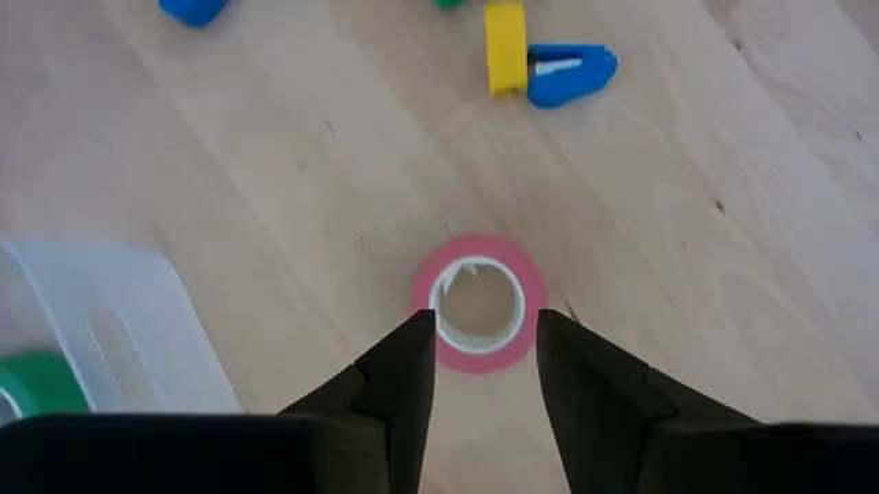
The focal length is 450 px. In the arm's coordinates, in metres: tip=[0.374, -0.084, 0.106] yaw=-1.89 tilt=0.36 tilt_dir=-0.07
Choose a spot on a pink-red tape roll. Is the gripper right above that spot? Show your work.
Pink-red tape roll: pixel (474, 249)
Going straight down, the gripper lands at: (485, 291)
Gap right in the picture ≈ -0.005 m
Gap up in the picture ≈ 0.021 m
Picture right, in the arm's axes = (cos(yaw), sin(yaw)) = (cos(-1.89), sin(-1.89)) = (-0.314, -0.949)
Picture up, in the arm's axes = (-sin(yaw), cos(yaw)) = (0.949, -0.314)
Move = gap right × picture right + gap up × picture up = -0.005 × (-0.314, -0.949) + 0.021 × (0.949, -0.314) = (0.021, -0.002) m
Goal = tip + move = (0.374, -0.084) + (0.021, -0.002) = (0.395, -0.086) m
Distance to move = √(0.021² + (-0.002)²) = 0.021 m
Lined up (within 0.02 m)? 0.021 ≥ 0.02, so no
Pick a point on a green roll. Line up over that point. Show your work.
Green roll: pixel (41, 390)
Going straight down, the gripper lands at: (485, 291)
Gap right in the picture ≈ -0.217 m
Gap up in the picture ≈ -0.048 m
Picture right, in the arm's axes = (cos(yaw), sin(yaw)) = (cos(-1.89), sin(-1.89)) = (-0.314, -0.949)
Picture up, in the arm's axes = (-sin(yaw), cos(yaw)) = (0.949, -0.314)
Move = gap right × picture right + gap up × picture up = -0.217 × (-0.314, -0.949) + (-0.048) × (0.949, -0.314) = (0.023, 0.221) m
Goal = tip + move = (0.374, -0.084) + (0.023, 0.221) = (0.397, 0.137) m
Distance to move = √(0.023² + 0.221²) = 0.222 m
Lined up to begin with (within 0.02 m)? 0.222 ≥ 0.02, so no
